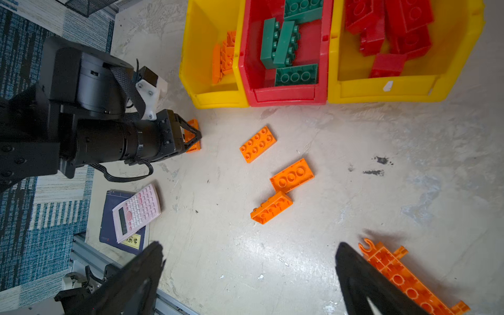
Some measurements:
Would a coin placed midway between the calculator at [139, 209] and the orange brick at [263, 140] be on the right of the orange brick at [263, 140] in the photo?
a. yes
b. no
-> b
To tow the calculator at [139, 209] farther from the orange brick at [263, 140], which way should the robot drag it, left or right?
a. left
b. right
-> a
